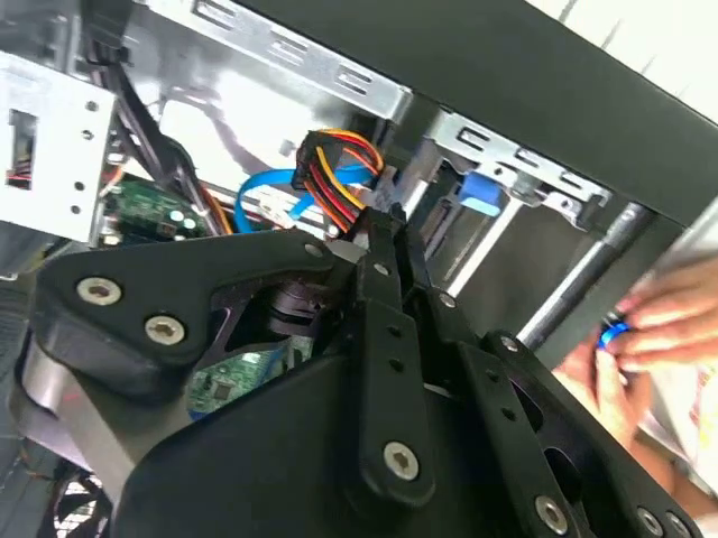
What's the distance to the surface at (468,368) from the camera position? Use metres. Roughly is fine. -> About 0.09 m.
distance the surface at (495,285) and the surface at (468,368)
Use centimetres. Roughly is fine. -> Close to 19 cm.
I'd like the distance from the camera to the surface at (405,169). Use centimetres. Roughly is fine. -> 21 cm from the camera.
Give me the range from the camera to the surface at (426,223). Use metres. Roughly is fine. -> That's 0.19 m.
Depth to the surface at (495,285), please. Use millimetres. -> It's roughly 268 mm from the lens.
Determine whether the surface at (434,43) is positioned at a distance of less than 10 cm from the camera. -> No
